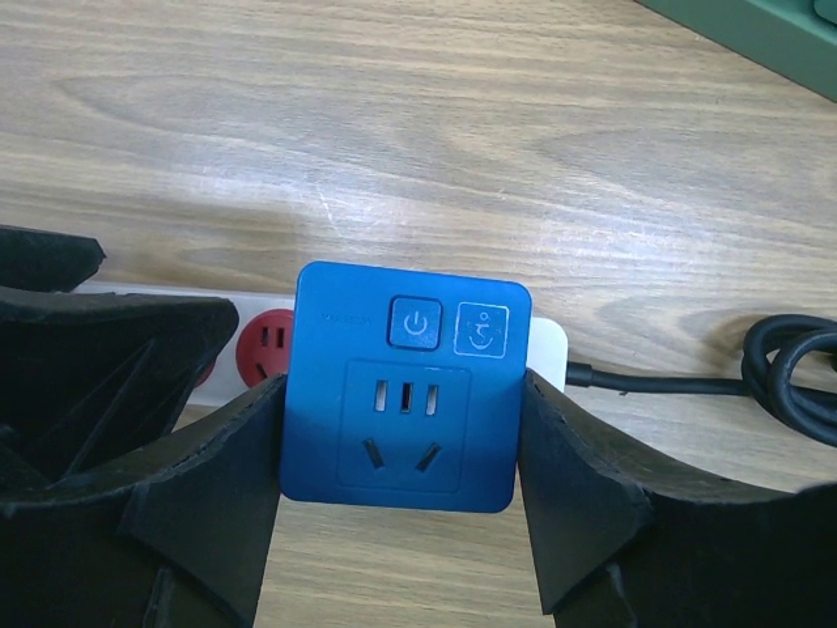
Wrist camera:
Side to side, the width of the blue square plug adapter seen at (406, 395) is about 2.2 in.
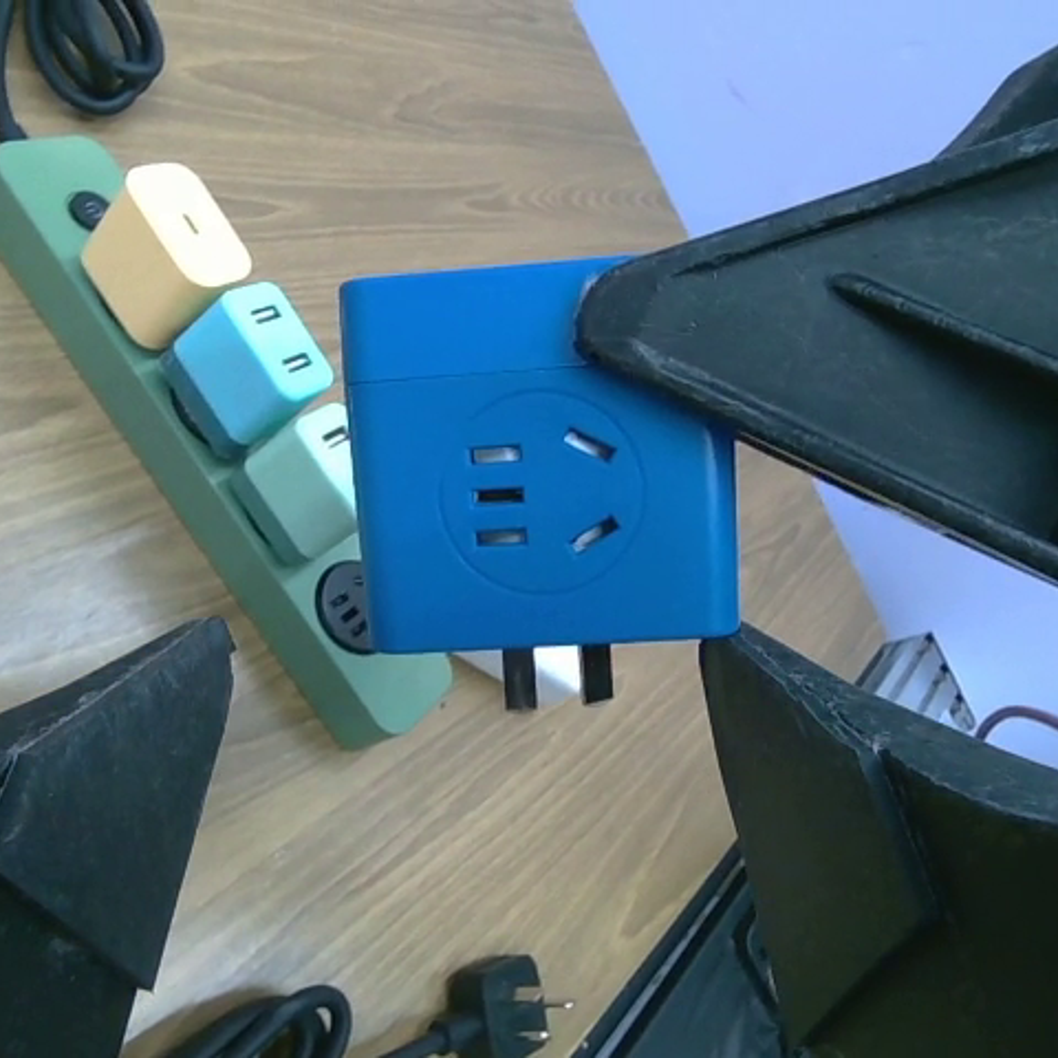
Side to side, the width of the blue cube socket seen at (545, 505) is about 2.3 in.
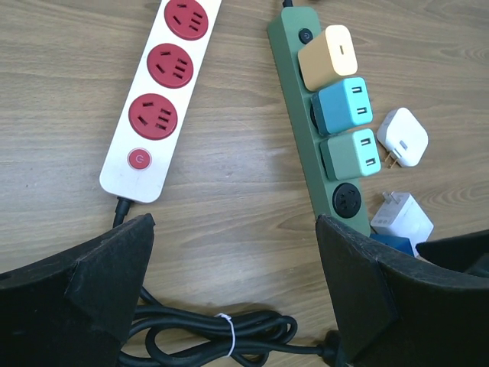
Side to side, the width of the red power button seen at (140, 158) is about 0.6 in.
